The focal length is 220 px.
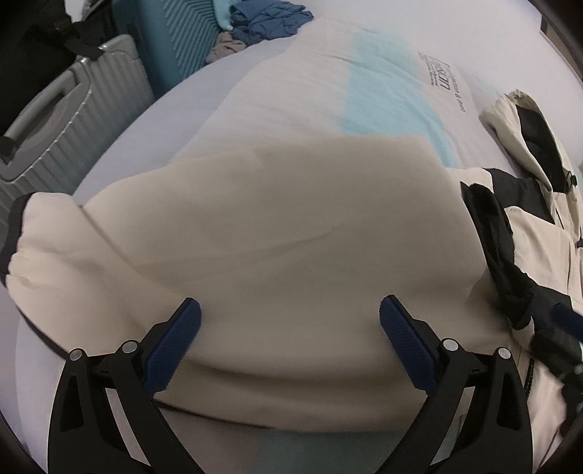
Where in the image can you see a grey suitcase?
[69,120]

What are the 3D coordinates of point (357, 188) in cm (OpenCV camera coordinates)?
(4.0, -3.0, 12.6)

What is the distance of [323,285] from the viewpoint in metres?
0.112

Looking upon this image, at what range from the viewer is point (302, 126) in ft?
0.601

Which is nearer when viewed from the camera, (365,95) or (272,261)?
(272,261)

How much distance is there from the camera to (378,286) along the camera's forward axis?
4.28 inches

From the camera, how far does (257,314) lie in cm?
10.6

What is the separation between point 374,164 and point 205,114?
18.1 centimetres

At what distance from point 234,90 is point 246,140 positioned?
0.373ft

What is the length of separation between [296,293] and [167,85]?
415 mm

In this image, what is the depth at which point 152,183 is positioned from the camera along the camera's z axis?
0.146 m

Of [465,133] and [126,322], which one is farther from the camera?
[465,133]

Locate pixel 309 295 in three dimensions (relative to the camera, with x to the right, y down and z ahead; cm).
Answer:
(0.9, 2.8, 11.0)

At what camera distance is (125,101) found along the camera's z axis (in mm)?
225

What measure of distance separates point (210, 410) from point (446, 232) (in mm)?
162

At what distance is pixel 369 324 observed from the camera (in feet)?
0.328

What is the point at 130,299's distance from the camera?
0.108 metres

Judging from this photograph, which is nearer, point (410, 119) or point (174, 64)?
point (410, 119)
